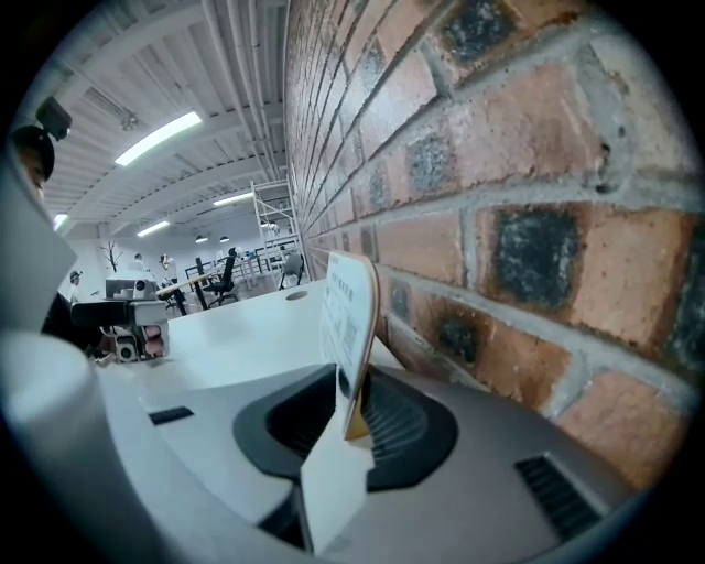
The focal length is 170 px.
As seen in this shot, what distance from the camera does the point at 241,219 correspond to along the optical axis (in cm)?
381.9

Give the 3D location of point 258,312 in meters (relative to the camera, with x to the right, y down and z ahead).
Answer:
(-0.217, 0.072, 0.352)

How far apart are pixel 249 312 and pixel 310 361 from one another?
0.864ft

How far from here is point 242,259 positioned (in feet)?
11.702

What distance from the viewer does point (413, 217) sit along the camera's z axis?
0.123m

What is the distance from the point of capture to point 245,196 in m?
3.468

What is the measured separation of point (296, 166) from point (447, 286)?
123.2cm

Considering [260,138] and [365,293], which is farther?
[260,138]

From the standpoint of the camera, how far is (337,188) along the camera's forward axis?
0.936ft

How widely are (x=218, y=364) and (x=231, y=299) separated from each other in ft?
12.140

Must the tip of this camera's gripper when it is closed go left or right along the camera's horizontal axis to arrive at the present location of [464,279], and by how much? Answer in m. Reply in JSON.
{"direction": "right", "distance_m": 0.077}

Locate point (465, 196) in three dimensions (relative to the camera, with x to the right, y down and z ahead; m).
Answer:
(0.062, -0.046, 0.075)

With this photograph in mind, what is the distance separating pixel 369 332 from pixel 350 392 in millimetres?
47

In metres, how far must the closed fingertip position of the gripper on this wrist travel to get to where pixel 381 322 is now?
0.146

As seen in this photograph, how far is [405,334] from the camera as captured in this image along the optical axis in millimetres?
180

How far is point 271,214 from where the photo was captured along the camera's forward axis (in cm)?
253.0

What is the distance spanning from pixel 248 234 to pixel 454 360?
501.3 cm

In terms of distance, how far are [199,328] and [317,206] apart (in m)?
0.494

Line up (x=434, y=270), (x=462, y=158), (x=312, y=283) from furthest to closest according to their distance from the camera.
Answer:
1. (x=312, y=283)
2. (x=434, y=270)
3. (x=462, y=158)

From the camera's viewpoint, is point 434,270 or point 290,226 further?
point 290,226

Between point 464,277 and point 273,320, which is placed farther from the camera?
point 273,320

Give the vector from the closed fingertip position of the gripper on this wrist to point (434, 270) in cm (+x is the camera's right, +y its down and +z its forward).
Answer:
(6.8, -6.1, 0.9)

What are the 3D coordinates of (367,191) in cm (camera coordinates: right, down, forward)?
(1.8, -10.7, 18.2)

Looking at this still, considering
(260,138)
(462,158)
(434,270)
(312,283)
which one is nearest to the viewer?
(462,158)

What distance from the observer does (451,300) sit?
106mm

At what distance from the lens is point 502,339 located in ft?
0.233

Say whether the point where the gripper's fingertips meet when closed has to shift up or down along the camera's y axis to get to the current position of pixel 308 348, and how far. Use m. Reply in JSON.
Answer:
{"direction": "down", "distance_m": 0.038}
